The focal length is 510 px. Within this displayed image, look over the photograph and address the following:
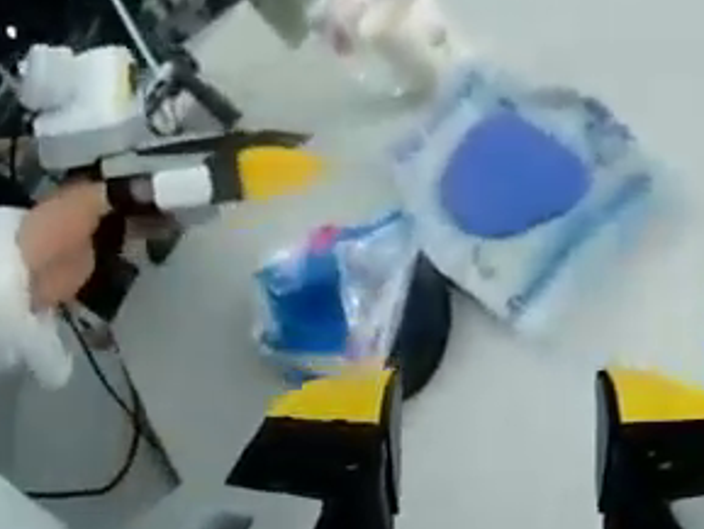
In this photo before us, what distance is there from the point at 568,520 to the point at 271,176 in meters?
0.22

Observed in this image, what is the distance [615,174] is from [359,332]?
15.0cm

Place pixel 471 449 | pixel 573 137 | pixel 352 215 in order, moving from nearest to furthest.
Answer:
pixel 471 449 → pixel 573 137 → pixel 352 215

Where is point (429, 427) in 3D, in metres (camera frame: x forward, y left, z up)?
(0.247, -0.034, -0.082)

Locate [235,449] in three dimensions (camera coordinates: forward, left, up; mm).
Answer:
(353, 90, -136)

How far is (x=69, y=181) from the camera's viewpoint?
282 millimetres

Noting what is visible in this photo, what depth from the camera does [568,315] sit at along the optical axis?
221mm

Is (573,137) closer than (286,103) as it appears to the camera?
Yes

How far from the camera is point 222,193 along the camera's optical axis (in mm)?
281

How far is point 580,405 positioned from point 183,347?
0.40 metres

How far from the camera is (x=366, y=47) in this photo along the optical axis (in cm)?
40.3

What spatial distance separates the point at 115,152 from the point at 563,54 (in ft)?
0.99

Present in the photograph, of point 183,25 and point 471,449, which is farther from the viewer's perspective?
point 183,25

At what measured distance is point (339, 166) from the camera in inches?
18.07

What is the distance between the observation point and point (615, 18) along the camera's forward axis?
0.29 m

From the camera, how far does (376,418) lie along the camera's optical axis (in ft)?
0.30

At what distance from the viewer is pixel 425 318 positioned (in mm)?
268

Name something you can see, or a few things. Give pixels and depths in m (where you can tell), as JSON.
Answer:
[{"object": "tissue packet", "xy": [325, 291]}, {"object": "pouch", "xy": [520, 181], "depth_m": 0.267}, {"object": "blurred cup", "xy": [410, 30], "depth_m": 0.356}]
